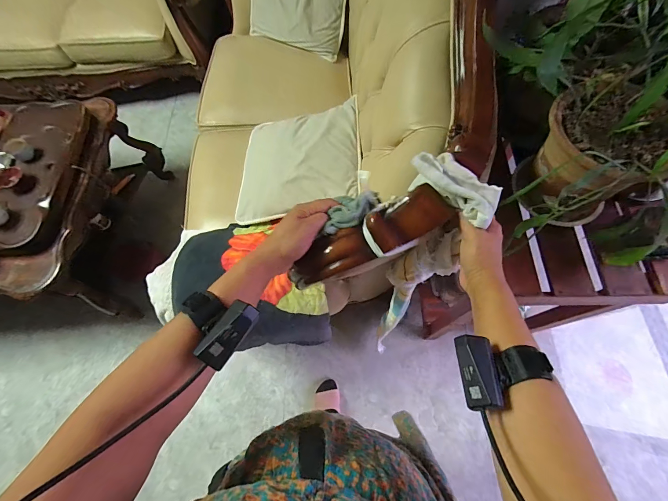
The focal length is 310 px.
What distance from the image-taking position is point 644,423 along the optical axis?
1.163 meters

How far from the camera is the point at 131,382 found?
0.300m

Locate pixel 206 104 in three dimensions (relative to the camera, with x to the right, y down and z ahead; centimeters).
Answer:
(-54.5, -62.4, 134.0)

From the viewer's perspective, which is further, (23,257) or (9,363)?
(9,363)

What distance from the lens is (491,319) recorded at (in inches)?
14.17

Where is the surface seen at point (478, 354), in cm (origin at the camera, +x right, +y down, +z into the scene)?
(14.9, 10.7, 31.5)

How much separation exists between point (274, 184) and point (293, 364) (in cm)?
76.5

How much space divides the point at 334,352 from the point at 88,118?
1369 millimetres

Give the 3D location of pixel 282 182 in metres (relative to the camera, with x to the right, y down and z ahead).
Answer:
(-0.165, -0.219, 1.009)

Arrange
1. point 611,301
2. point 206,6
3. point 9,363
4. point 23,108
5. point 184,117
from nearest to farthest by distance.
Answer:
point 611,301 < point 23,108 < point 9,363 < point 206,6 < point 184,117

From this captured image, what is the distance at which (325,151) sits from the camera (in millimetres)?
1008

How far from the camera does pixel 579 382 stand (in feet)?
4.052

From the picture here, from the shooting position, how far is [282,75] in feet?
4.442

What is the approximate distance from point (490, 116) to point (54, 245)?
1.339 meters

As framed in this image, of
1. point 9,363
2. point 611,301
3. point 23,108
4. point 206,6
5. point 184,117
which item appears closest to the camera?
point 611,301

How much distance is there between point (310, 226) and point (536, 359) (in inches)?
11.63

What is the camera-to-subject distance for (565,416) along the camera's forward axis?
0.286 metres

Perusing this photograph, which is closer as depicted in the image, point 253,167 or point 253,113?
point 253,167

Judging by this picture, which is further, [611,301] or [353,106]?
[353,106]

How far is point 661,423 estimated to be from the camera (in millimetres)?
1170

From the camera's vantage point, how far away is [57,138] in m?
1.171

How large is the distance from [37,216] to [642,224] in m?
1.665

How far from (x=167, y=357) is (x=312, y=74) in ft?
4.496
